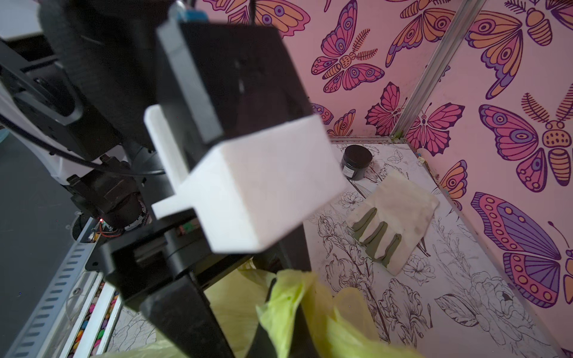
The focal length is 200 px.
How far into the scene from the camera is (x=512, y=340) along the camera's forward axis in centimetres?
33.5

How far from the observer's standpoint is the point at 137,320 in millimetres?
325

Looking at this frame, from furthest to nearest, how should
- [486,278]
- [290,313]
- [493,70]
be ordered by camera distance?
[493,70] > [486,278] > [290,313]

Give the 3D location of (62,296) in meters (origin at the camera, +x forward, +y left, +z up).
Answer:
(0.337, 0.367, -0.189)

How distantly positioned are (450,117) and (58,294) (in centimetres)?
92.0

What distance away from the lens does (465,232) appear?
0.461 metres

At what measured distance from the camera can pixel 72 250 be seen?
382 millimetres

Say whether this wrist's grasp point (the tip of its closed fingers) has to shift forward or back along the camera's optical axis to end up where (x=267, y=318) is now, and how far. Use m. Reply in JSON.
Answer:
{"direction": "back", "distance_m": 0.025}

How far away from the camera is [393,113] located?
2.231ft

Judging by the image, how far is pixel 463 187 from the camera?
1.677 feet

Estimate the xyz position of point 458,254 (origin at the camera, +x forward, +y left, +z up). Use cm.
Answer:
(42.6, -37.6, -15.6)

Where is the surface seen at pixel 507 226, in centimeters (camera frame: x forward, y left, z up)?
(42.2, -47.6, -10.0)

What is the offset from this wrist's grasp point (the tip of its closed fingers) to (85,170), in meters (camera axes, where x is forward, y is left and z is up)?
(0.216, 0.304, 0.058)

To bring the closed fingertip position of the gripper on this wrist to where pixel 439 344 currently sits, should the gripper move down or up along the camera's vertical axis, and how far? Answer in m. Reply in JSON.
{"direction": "down", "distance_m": 0.204}

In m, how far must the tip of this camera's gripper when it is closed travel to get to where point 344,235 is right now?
0.377

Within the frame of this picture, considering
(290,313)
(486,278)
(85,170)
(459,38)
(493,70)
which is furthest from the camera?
(459,38)

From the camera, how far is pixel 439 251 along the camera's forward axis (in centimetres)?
42.7

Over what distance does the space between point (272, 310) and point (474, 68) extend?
2.233ft

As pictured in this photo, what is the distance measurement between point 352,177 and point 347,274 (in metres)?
0.236

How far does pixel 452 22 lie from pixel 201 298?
733 mm

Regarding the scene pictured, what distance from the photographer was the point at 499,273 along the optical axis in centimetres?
41.4

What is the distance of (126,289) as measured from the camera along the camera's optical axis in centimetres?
9.0

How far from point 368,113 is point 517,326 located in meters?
0.556

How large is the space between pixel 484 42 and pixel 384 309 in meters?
0.585

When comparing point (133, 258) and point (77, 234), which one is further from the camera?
point (77, 234)

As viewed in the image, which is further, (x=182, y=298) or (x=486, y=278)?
(x=486, y=278)

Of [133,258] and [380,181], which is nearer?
[133,258]
